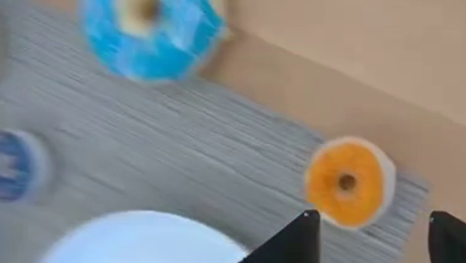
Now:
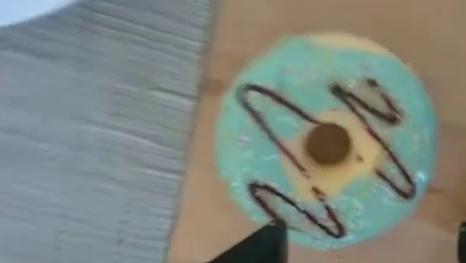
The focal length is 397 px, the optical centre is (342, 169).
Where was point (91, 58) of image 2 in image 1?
out of view
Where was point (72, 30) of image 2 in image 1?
out of view
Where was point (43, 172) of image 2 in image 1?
out of view
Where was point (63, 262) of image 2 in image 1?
out of view
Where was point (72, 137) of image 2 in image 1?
out of view
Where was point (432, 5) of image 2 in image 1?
out of view
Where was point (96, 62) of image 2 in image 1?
out of view
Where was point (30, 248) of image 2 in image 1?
out of view
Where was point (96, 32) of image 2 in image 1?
out of view
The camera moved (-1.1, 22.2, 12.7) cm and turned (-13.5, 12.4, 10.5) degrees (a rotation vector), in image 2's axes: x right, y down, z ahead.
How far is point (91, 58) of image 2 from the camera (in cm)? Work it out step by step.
In image 1: out of view, so can't triangulate
Depth by eye ≈ 15.6 cm
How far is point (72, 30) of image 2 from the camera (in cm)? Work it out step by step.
In image 1: out of view, so can't triangulate
Depth by eye ≈ 15.2 cm
